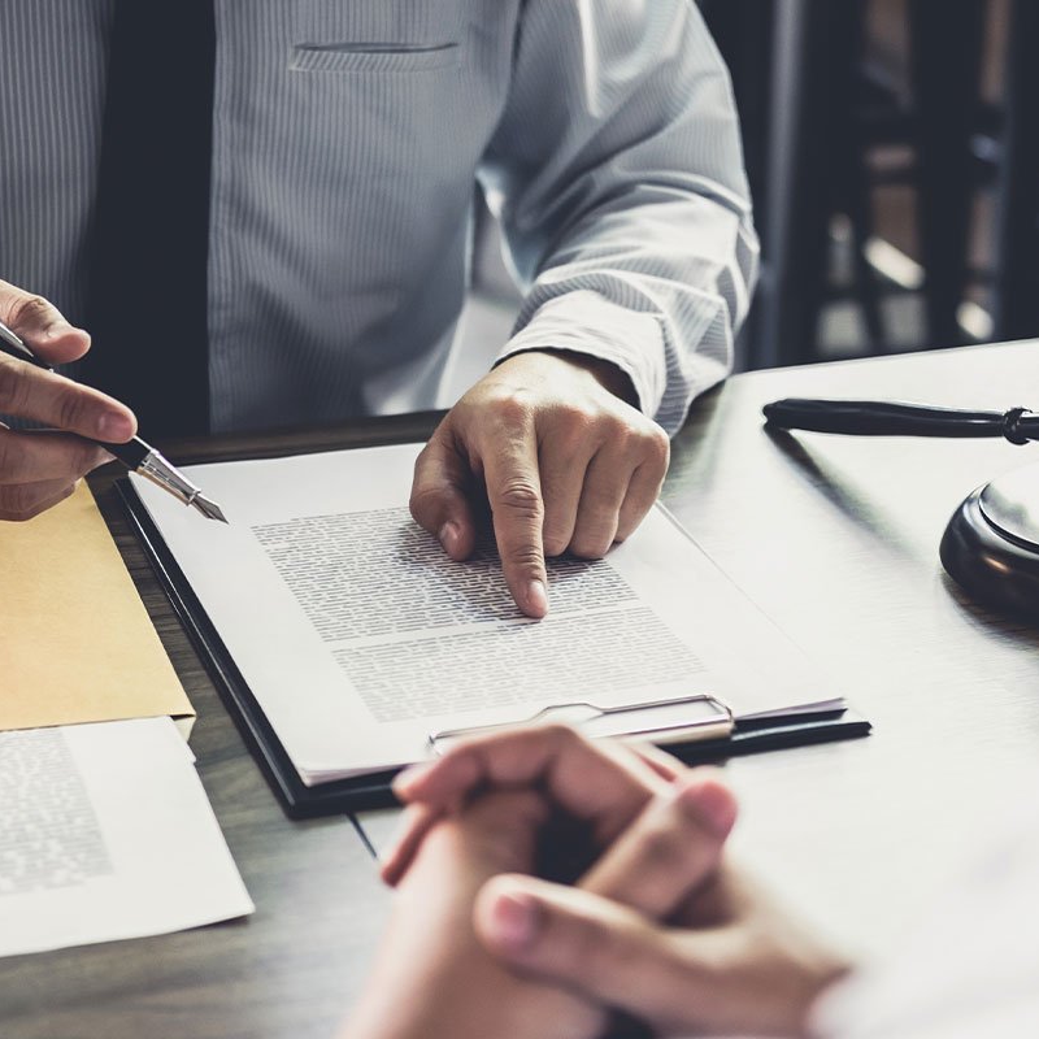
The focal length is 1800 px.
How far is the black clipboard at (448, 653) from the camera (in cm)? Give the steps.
Edge pixels: (121, 482), (870, 729)
Real span ~ 38.5 cm
Span in pixels = sqrt((870 - 121)**2 + (729 - 482)**2) = 789 px
Distance = focal length * real span / span in pixels = 1800 * 38.5 / 789 = 87.8 cm
